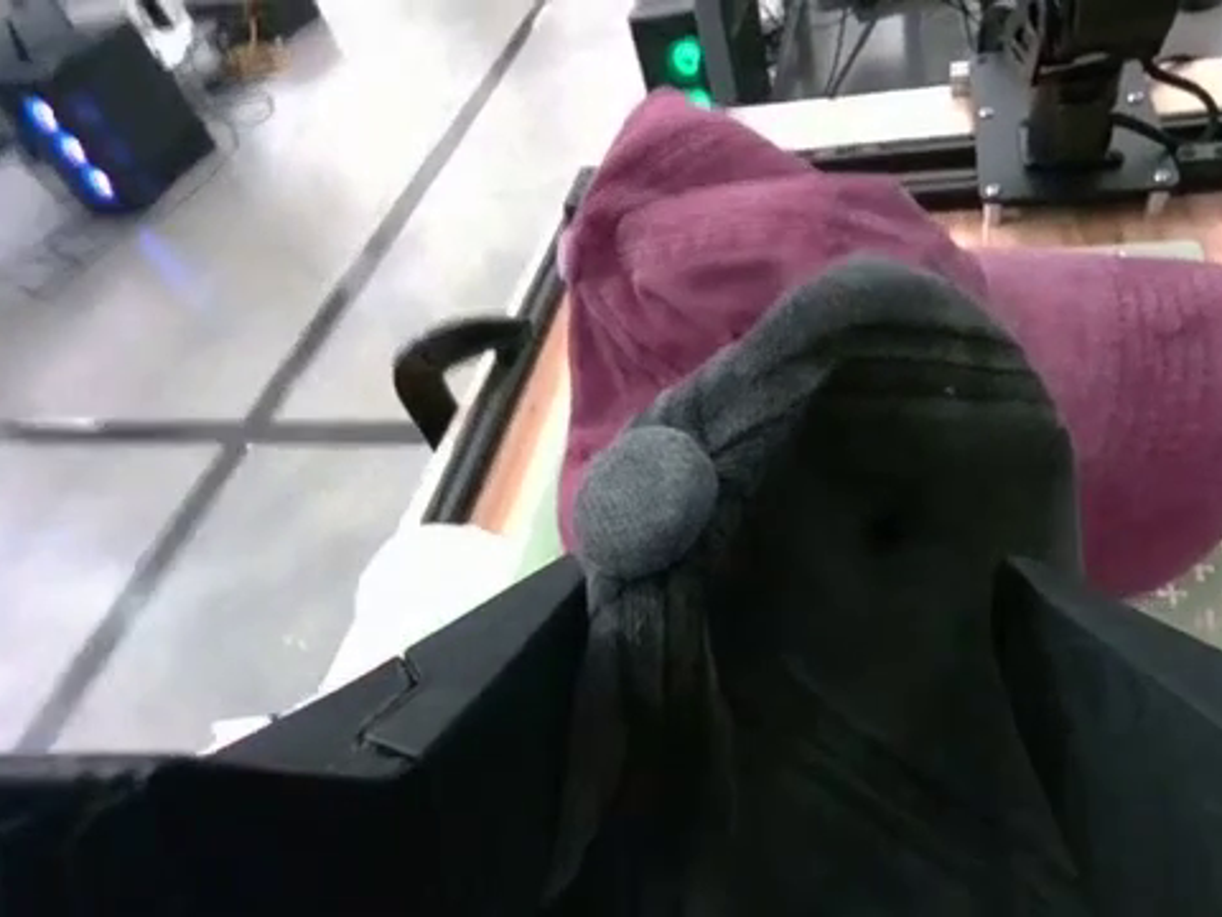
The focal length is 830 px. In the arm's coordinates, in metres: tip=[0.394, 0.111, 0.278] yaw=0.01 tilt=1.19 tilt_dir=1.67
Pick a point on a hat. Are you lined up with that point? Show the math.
Hat: at (716, 220)
Where the gripper would land if it went straight down: (807, 610)
Offset right in the picture ≈ -0.020 m
Offset up in the picture ≈ 0.159 m
Picture right, in the arm's axes = (cos(yaw), sin(yaw)) = (cos(0.01), sin(0.01)) = (1.000, 0.010)
Picture up, in the arm's axes = (-sin(yaw), cos(yaw)) = (-0.010, 1.000)
Move = offset right × picture right + offset up × picture up = -0.020 × (1.000, 0.010) + 0.159 × (-0.010, 1.000) = (-0.022, 0.159) m
New position = tip + move = (0.394, 0.111) + (-0.022, 0.159) = (0.372, 0.270) m
Distance to move = √((-0.022)² + 0.159²) = 0.161 m
Lined up (within 0.02 m)? 0.161 ≥ 0.02, so no
